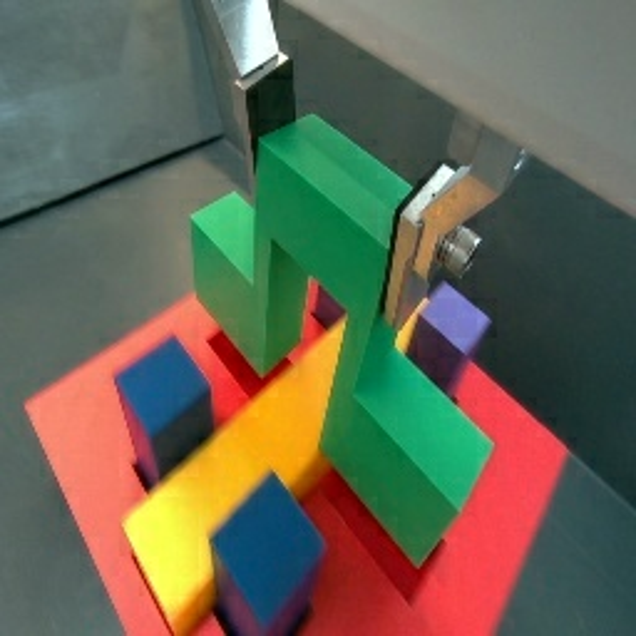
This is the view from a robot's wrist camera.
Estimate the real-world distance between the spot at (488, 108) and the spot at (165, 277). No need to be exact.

roughly 335 mm

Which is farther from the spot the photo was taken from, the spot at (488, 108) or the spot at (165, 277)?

the spot at (165, 277)

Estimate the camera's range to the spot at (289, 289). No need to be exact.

roughly 178 mm

